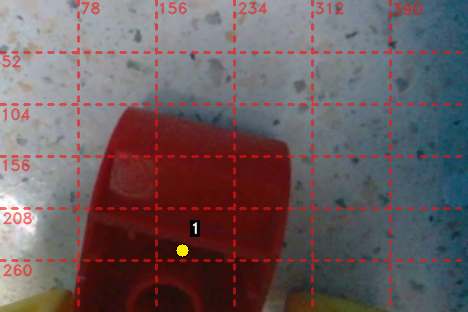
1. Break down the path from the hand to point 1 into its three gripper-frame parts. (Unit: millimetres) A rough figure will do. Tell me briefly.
That's 0 mm left, 24 mm up and 8 mm back.
